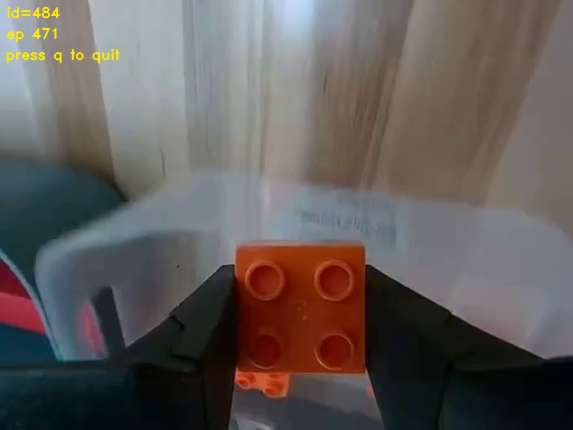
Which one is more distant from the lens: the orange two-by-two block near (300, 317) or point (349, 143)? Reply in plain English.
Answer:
The more distant is point (349, 143).
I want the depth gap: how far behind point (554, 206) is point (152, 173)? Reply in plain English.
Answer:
The gap is 1.5 inches.
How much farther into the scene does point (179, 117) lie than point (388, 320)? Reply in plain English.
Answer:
Depth difference is 3.7 inches.
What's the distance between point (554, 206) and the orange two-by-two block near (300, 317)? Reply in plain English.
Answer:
The distance is about 4.9 inches.
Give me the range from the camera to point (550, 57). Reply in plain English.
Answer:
About 5.3 inches from the camera.
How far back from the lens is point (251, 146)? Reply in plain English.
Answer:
It's about 6.9 inches away.
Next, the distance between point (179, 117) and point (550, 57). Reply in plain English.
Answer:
I get 5.6 inches.
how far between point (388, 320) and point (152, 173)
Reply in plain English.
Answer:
I'd say 6.0 inches.
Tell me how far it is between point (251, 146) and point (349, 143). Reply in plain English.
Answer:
Estimated: 1.7 inches.
